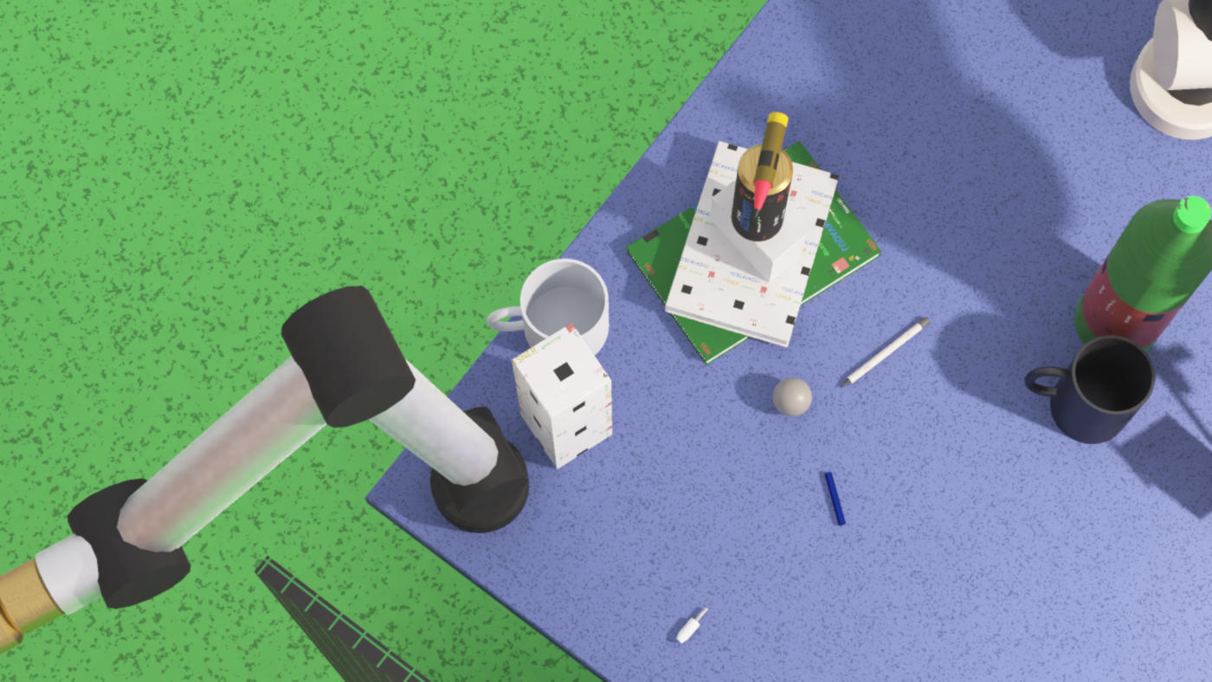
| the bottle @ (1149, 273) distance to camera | 1.9 m |
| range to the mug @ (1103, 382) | 2.1 m |
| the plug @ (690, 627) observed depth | 2.1 m |
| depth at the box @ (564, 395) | 1.9 m |
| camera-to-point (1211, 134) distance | 2.2 m |
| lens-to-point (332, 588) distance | 3.0 m |
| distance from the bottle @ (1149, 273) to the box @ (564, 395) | 0.6 m |
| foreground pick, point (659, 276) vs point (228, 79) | point (659, 276) |
